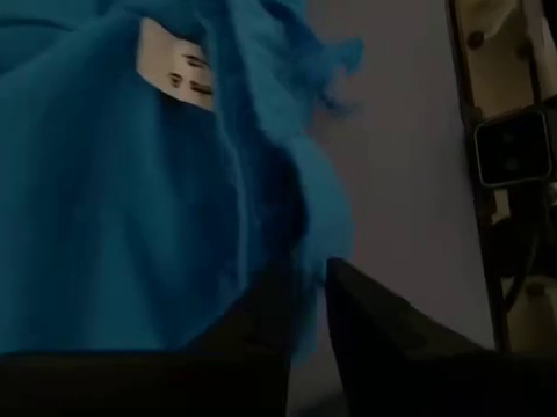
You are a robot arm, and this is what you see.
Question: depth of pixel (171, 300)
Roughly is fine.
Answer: 15 centimetres.

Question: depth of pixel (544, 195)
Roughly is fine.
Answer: 23 centimetres.

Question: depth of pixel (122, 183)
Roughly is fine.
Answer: 15 centimetres.

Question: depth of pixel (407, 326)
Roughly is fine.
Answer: 7 centimetres.

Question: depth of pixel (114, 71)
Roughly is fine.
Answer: 15 centimetres.

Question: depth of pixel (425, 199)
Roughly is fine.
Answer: 23 centimetres.

